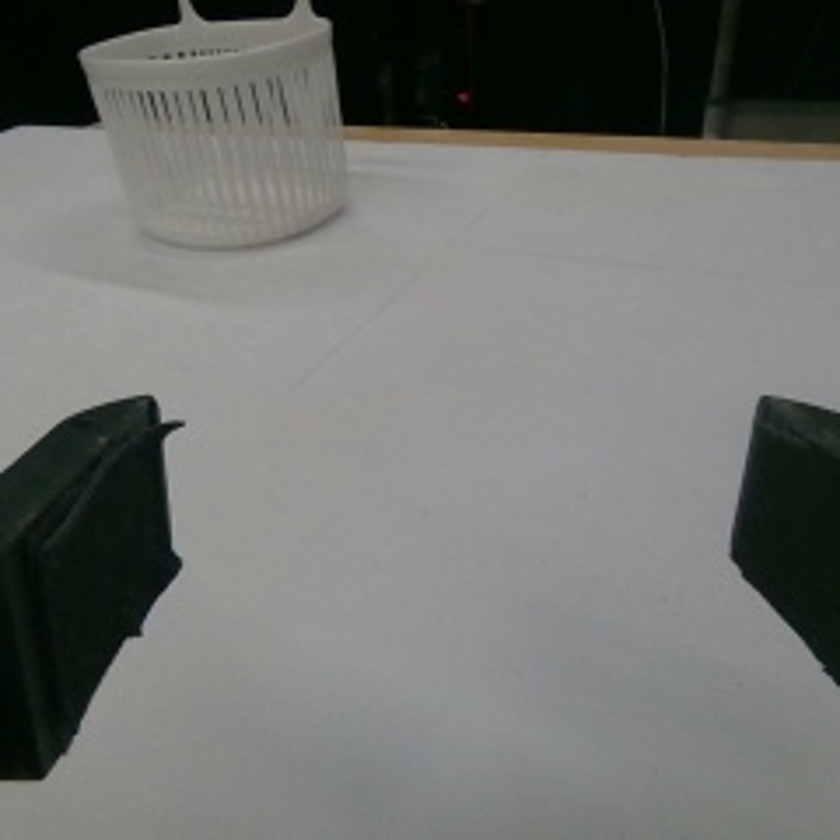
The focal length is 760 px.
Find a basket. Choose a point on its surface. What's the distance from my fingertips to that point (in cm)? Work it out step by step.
Where the fingertips would meet: pixel (450, 478), depth ~ 11.2 cm
Basket: pixel (215, 92), depth ~ 34.3 cm
Ahead = object depth - fingertip depth = 34.3 - 11.2 = 23.1 cm
Right of the fingertips ~ -8.7 cm
Down from the fingertips ~ -15.7 cm
Straight-line distance = sqrt(ahead**2 + right**2 + down**2) = sqrt(23.1**2 + (-8.7)**2 + (-15.7)**2) = 29.3 cm
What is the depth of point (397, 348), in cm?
29.4
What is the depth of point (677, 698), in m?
0.163
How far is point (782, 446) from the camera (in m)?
0.091
